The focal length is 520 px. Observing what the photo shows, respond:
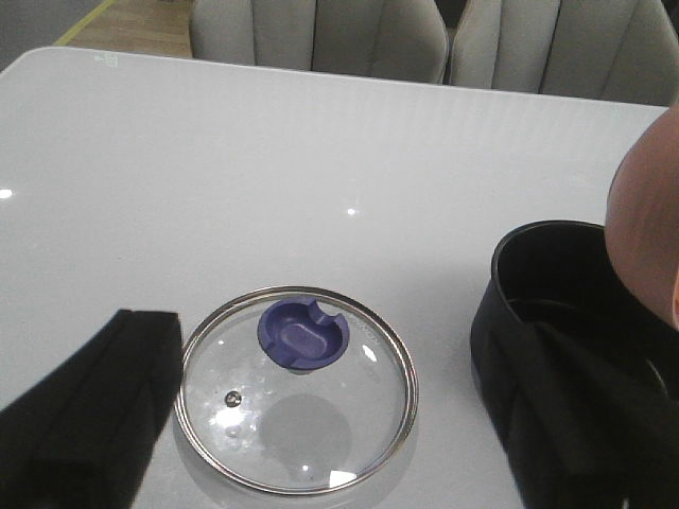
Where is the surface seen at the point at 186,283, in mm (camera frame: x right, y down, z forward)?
(-132, 45, 446)

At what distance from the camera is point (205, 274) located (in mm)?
458

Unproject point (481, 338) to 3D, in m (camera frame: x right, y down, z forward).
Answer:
(0.106, 0.081, 0.393)

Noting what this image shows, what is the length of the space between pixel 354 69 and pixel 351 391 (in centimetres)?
84.8

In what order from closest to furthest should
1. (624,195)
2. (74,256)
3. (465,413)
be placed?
(624,195) → (465,413) → (74,256)

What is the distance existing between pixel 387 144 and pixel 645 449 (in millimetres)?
630

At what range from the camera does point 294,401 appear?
0.370 metres

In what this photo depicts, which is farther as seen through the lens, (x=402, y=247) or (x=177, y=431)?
(x=402, y=247)

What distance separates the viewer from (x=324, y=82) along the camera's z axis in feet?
2.651

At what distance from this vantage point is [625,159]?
10.70 inches

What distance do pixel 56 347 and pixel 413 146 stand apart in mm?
468

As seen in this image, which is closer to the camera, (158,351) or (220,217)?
(158,351)

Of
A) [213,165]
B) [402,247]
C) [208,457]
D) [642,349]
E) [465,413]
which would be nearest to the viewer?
[208,457]

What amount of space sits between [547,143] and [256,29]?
0.608 meters

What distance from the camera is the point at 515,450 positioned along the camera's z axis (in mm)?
88

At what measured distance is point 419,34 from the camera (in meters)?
1.006

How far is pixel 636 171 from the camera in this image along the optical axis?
25.6cm

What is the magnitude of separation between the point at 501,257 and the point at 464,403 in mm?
113

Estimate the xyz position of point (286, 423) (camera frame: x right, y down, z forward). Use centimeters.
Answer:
(-3.6, 13.1, 35.6)

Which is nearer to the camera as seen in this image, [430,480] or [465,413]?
[430,480]

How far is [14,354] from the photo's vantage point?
37.3 centimetres

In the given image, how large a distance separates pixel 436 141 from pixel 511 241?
321 mm

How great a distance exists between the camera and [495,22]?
1059mm
